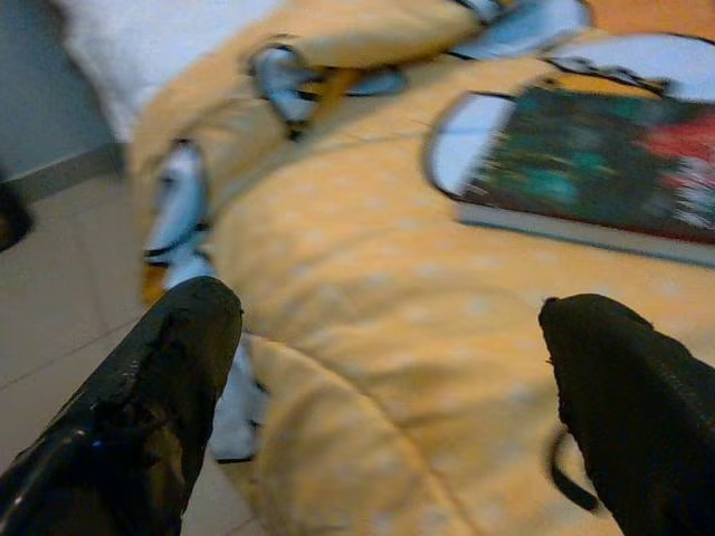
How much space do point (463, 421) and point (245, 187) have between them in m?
0.224

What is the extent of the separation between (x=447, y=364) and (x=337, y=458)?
73 millimetres

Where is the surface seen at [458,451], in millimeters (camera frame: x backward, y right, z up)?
(-190, 42, -78)

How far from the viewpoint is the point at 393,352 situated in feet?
0.722

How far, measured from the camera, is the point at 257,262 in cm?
29.0

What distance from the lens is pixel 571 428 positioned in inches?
3.60

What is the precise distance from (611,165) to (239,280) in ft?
0.778

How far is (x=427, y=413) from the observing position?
202mm

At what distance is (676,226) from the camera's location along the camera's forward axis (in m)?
0.219

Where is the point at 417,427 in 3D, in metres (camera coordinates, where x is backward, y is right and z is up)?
(-0.202, 0.026, -0.072)

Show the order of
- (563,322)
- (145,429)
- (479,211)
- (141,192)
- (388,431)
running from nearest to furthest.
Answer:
(145,429) < (563,322) < (388,431) < (479,211) < (141,192)

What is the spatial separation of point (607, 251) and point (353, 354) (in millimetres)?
135

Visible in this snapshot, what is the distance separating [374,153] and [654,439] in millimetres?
271

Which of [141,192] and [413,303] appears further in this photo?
[141,192]

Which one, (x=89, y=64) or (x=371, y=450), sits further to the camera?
(x=89, y=64)

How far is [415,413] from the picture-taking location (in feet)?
0.670

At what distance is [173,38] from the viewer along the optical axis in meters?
0.603

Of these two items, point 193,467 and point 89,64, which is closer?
point 193,467

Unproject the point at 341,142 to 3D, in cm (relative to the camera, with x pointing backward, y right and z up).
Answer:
(-33.1, -1.3, 9.0)

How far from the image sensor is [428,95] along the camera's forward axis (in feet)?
1.158

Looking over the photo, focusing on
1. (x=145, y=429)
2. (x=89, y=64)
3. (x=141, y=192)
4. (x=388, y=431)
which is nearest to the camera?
(x=145, y=429)

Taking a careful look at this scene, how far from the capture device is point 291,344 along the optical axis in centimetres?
25.8

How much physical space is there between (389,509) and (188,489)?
152mm
